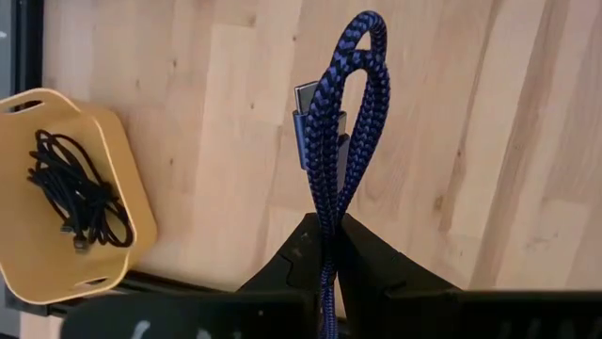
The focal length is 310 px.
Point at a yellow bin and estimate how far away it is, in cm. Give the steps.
Position in the image: (53, 274)
Endpoints: (78, 102), (78, 297)
Size in pixels = 297 - 102 = 195 px
Real size ~ 20.2 cm
Distance from the camera = focal length * real size / size in pixels = 310 * 20.2 / 195 = 32.1 cm
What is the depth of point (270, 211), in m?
0.36
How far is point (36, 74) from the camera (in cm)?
36.0
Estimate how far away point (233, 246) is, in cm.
36.9
